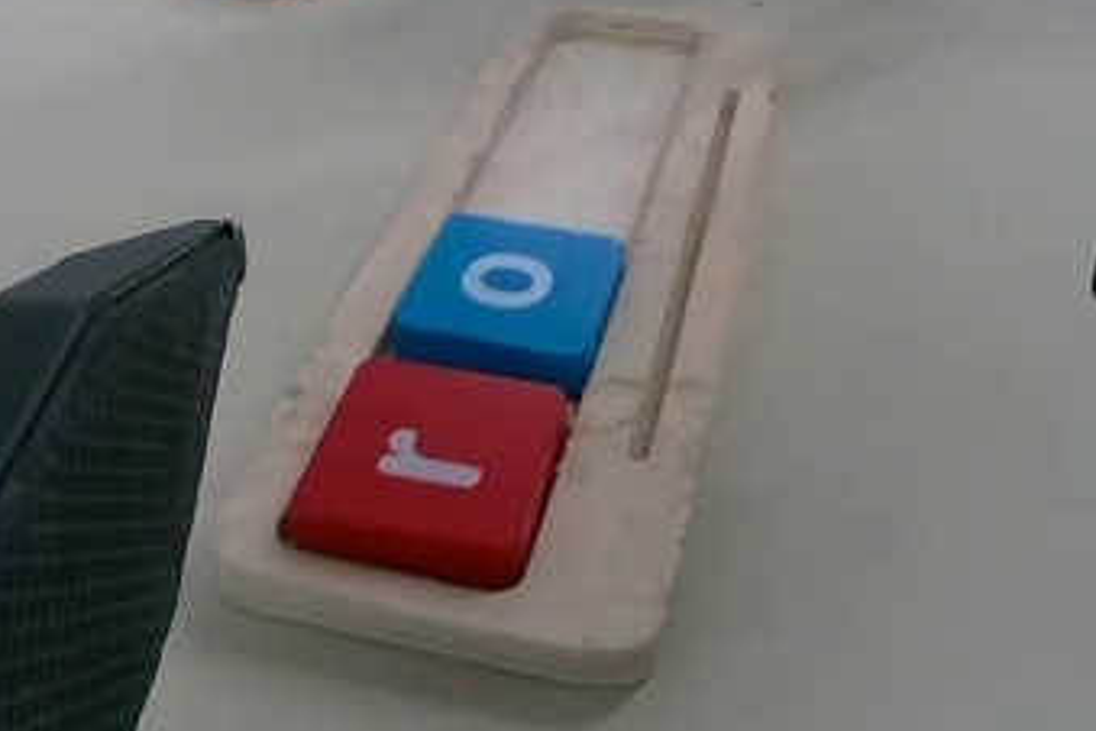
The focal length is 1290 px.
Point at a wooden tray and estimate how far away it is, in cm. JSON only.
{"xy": [622, 124], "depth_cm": 25.0}
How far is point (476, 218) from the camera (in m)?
0.21
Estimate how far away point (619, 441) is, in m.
0.17
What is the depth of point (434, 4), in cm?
30.6
